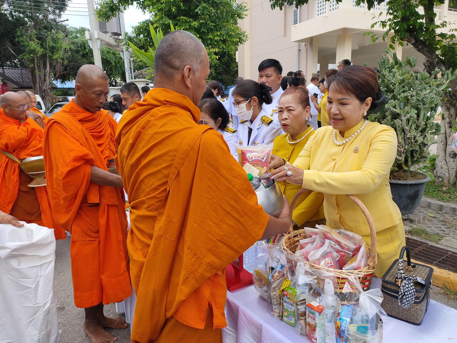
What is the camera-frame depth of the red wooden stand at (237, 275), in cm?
173.0
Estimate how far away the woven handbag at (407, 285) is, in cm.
132.4
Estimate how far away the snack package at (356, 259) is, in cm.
140.9
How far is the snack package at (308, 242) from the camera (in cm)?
158.0
